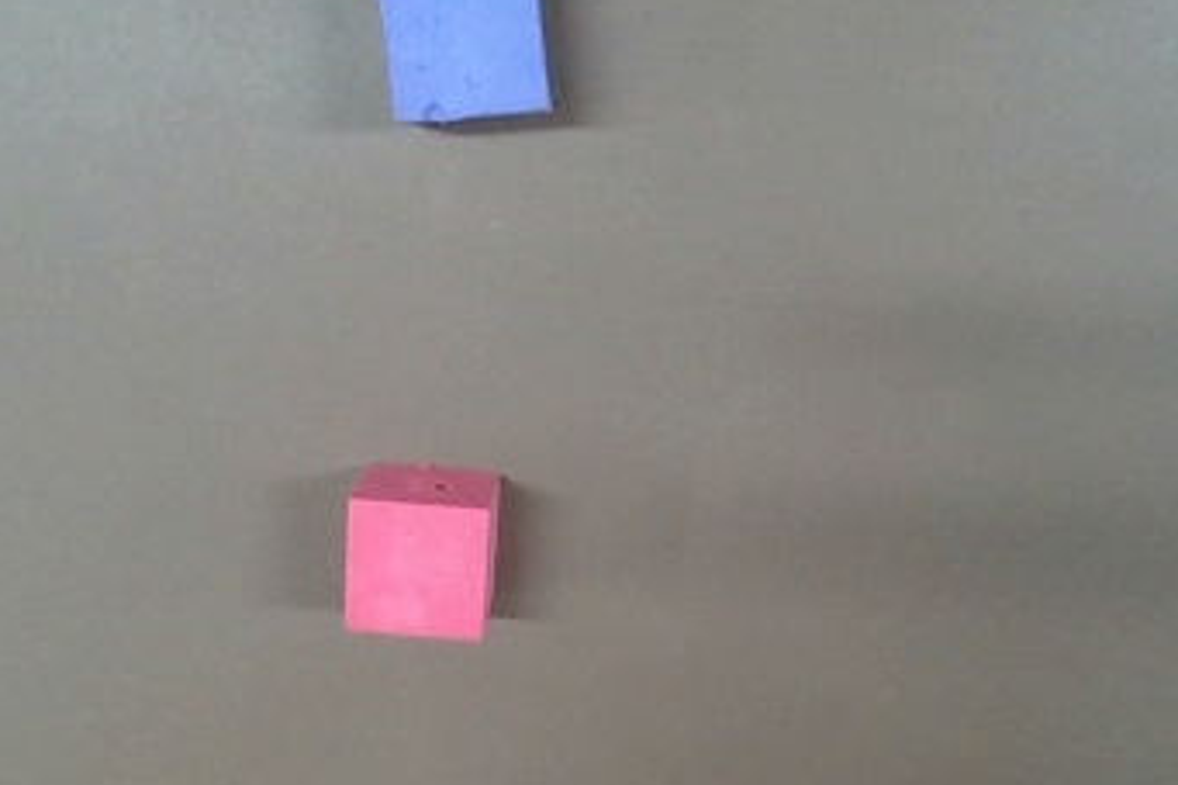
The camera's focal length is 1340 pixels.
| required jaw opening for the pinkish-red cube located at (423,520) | 6.3 centimetres. |
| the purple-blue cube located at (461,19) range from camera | 52.5 centimetres. |
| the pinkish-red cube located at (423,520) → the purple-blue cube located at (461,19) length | 20.4 centimetres. |
